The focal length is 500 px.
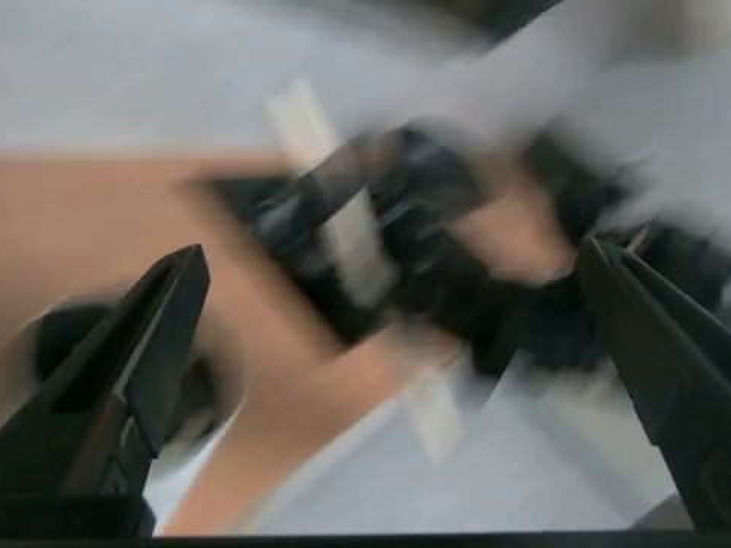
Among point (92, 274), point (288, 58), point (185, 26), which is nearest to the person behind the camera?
point (92, 274)

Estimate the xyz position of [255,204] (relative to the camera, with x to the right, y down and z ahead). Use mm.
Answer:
(-211, -132, 937)

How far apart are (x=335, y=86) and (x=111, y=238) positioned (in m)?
0.68

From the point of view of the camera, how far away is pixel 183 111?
90.5cm

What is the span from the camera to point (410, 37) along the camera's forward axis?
1075 mm

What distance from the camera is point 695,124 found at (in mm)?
1438

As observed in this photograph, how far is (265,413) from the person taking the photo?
605 millimetres

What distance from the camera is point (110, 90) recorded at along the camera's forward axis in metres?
0.77

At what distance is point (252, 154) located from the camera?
107.7cm

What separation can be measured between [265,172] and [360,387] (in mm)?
538

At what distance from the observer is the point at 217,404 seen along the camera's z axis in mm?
337

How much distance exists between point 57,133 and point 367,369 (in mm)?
607

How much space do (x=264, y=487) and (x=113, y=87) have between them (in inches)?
25.40

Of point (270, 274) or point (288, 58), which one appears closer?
point (270, 274)

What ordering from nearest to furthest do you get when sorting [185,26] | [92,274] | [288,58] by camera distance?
[92,274], [185,26], [288,58]

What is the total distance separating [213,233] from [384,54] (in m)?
0.65

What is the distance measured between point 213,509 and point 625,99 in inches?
62.53

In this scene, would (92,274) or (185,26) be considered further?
(185,26)

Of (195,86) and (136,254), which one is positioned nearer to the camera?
(136,254)

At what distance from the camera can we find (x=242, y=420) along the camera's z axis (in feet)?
1.90

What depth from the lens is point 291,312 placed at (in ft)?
2.53

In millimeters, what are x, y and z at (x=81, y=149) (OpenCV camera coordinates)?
(-461, -201, 786)

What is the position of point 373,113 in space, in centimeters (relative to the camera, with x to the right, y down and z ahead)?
(1.8, -36.6, 112.6)
